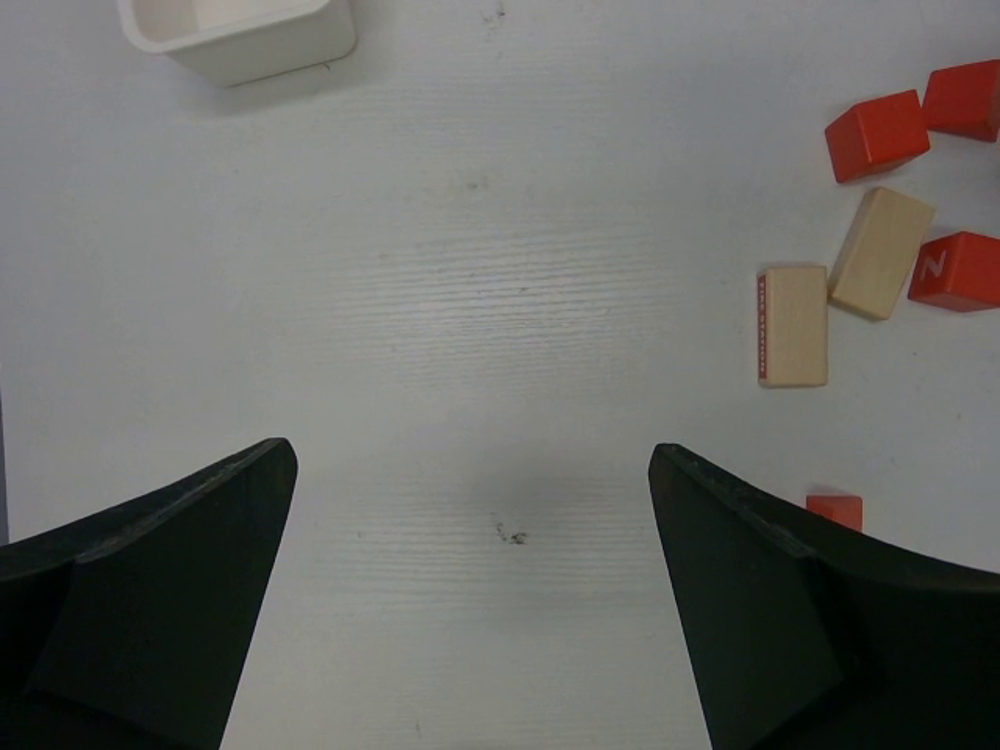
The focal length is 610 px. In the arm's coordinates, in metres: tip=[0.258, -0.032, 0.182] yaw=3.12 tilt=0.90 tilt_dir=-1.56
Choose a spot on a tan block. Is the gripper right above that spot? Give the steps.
Tan block: pixel (883, 241)
Where the gripper would land: (496, 422)
Error right in the image ≈ 0.189 m
Error up in the image ≈ 0.090 m
Image right, in the arm's axes = (cos(yaw), sin(yaw)) = (cos(3.12), sin(3.12)) = (-1.000, 0.022)
Image up, in the arm's axes = (-sin(yaw), cos(yaw)) = (-0.022, -1.000)
Move = error right · image right + error up · image up = 0.189 · (-1.000, 0.022) + 0.090 · (-0.022, -1.000) = (-0.191, -0.086) m
Goal = tip + move = (0.258, -0.032) + (-0.191, -0.086) = (0.067, -0.118) m
Distance to move = √((-0.191)² + (-0.086)²) = 0.209 m
Lined up (within 0.02 m)? 0.209 ≥ 0.02, so no
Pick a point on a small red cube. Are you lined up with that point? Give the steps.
Small red cube: pixel (880, 133)
Where the gripper would land: (496, 422)
Error right in the image ≈ 0.179 m
Error up in the image ≈ 0.137 m
Image right, in the arm's axes = (cos(yaw), sin(yaw)) = (cos(3.12), sin(3.12)) = (-1.000, 0.022)
Image up, in the arm's axes = (-sin(yaw), cos(yaw)) = (-0.022, -1.000)
Move = error right · image right + error up · image up = 0.179 · (-1.000, 0.022) + 0.137 · (-0.022, -1.000) = (-0.182, -0.133) m
Goal = tip + move = (0.258, -0.032) + (-0.182, -0.133) = (0.076, -0.165) m
Distance to move = √((-0.182)² + (-0.133)²) = 0.225 m
Lined up (within 0.02 m)? 0.225 ≥ 0.02, so no
